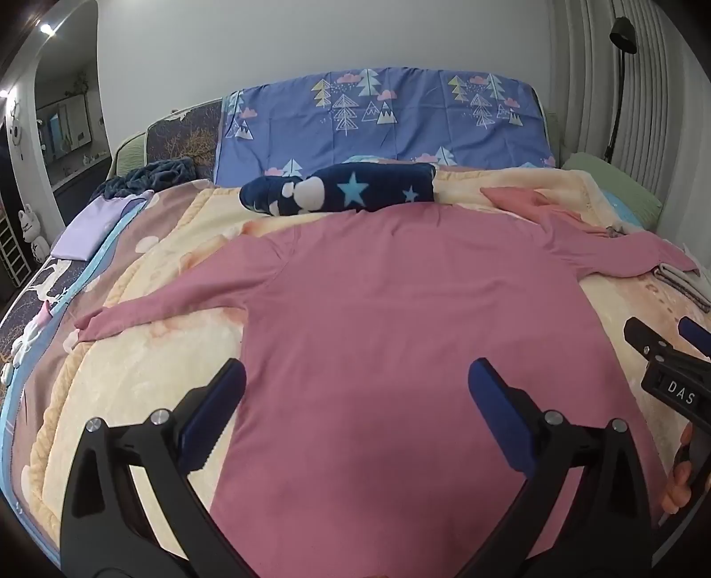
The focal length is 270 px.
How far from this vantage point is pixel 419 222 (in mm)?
407

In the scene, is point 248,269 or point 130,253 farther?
point 130,253

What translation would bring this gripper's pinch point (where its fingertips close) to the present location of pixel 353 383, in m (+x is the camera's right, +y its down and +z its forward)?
(-0.002, 0.049, 0.084)

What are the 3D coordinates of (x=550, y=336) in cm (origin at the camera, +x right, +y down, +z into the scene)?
(20.1, 5.6, 22.4)

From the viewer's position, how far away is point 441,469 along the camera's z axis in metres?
0.152

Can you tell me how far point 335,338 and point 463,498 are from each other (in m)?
0.180

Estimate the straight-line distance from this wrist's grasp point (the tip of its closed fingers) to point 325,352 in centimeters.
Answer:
11.7

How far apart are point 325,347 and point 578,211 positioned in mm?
767

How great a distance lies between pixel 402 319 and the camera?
0.266 m

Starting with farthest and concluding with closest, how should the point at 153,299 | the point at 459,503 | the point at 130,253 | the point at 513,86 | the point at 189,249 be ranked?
the point at 513,86, the point at 130,253, the point at 189,249, the point at 153,299, the point at 459,503

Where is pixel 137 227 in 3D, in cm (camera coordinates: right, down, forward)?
(-58.5, -14.6, 54.6)

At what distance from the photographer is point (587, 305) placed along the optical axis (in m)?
0.234

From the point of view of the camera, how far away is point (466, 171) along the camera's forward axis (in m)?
0.713

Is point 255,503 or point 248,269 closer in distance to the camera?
point 255,503

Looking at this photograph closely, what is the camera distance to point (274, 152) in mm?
983

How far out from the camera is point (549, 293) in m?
0.265

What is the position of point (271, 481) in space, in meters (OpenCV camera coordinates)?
(-0.060, 0.143, 0.150)

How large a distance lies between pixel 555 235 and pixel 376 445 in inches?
15.21

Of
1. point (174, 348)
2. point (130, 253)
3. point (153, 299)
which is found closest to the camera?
point (174, 348)

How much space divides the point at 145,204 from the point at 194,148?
531 mm

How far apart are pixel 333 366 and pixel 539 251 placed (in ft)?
1.035

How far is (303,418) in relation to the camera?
0.628ft

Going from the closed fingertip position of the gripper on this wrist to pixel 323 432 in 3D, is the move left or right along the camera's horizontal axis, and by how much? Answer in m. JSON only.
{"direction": "left", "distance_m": 0.024}

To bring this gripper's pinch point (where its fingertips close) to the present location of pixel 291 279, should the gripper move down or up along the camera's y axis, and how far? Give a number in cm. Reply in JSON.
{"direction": "up", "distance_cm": 3.7}

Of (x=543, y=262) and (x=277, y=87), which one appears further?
(x=277, y=87)

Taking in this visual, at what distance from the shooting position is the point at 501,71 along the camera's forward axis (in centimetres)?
93.4

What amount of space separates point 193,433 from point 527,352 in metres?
0.265
